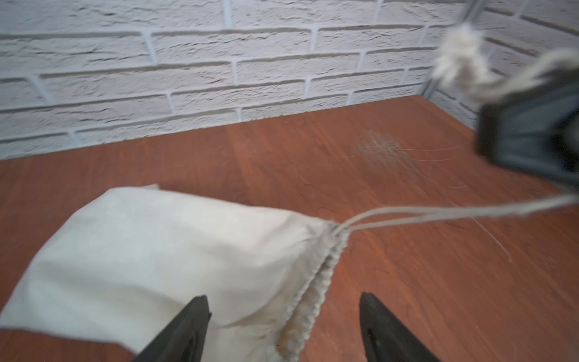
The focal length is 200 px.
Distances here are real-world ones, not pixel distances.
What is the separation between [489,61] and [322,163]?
0.550 meters

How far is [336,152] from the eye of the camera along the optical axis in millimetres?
413

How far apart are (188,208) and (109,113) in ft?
0.995

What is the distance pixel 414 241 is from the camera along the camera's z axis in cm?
30.4

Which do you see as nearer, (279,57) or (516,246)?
(516,246)

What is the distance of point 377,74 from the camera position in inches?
20.71

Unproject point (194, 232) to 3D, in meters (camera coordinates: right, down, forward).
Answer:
(-0.105, 0.050, 0.233)

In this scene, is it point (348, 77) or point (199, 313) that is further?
point (348, 77)

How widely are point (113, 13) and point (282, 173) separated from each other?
0.336m

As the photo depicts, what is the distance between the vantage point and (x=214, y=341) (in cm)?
19.8

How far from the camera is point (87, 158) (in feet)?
1.183

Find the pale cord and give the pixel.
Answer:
[439,213]

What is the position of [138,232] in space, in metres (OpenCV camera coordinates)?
(-0.162, 0.048, 0.224)

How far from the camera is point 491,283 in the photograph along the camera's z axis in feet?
0.905

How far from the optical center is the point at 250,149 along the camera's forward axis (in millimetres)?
401

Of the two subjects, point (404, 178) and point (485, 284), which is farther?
point (404, 178)

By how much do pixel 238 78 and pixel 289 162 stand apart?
0.646 feet

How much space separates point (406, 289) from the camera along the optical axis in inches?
10.29
